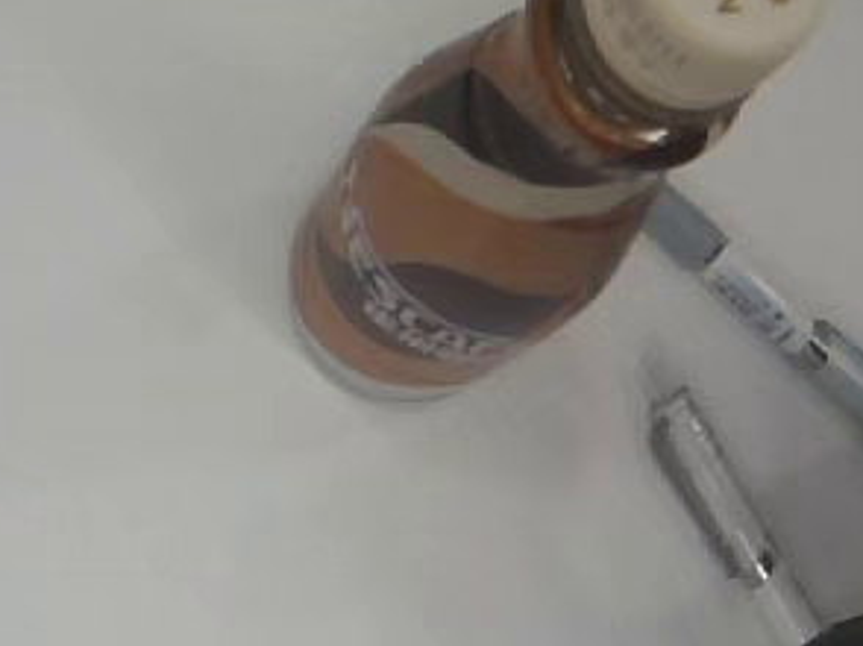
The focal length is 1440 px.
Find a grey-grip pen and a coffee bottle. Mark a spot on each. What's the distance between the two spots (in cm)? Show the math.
Grey-grip pen: at (838, 362), depth ≈ 38.6 cm
Coffee bottle: at (485, 207), depth ≈ 25.3 cm
Gap in the image plane ≈ 10.0 cm
Depth gap = 38.6 - 25.3 = 13.3 cm
Straight-line distance = √(gap in the image plane² + depth gap²) = √(10.0² + 13.3²) = 16.6 cm
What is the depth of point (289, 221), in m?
0.350
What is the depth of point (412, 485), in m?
0.351
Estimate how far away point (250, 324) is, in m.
0.343
